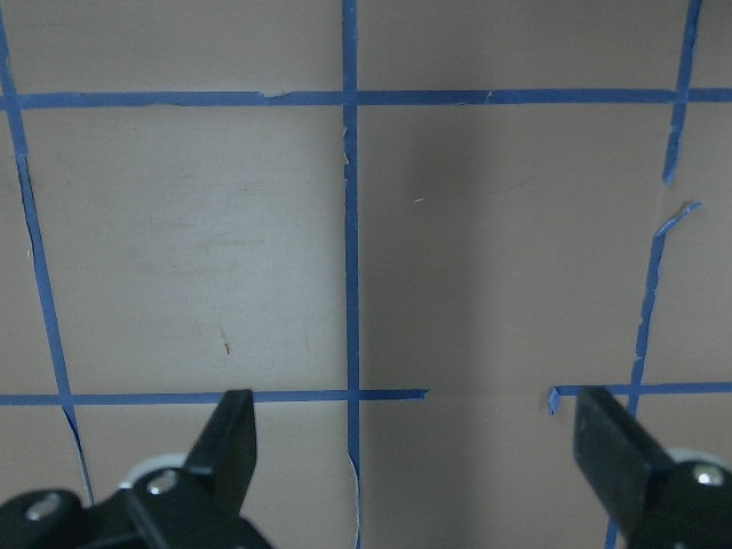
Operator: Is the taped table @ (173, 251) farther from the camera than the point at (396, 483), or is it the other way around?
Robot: The farther one is the point at (396, 483).
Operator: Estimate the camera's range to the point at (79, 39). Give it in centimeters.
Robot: Looks like 36.1 cm.
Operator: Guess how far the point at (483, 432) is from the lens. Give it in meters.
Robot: Approximately 0.463 m.
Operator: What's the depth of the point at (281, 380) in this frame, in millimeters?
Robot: Somewhere near 442 mm.
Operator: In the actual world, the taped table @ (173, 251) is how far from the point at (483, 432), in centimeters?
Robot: roughly 29.7 cm
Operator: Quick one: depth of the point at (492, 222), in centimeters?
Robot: I'd estimate 40.7 cm.
